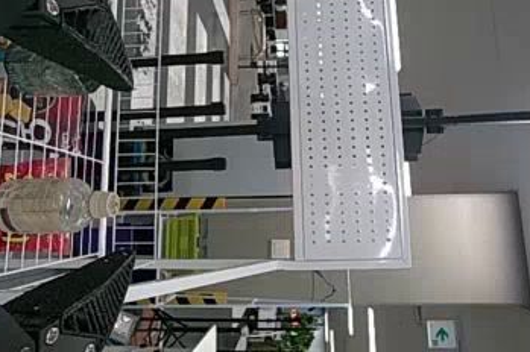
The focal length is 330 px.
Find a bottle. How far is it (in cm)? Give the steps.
Location: (37, 205)
Opposite edges: (55, 179), (55, 232)
Span in the image = 232 - 179 = 53 px
Actual span: about 5.9 cm
Depth = focal length * actual span / span in the image = 330 * 5.9 / 53 = 36.7 cm
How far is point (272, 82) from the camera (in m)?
9.167
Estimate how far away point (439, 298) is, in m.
2.011
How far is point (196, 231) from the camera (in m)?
1.906
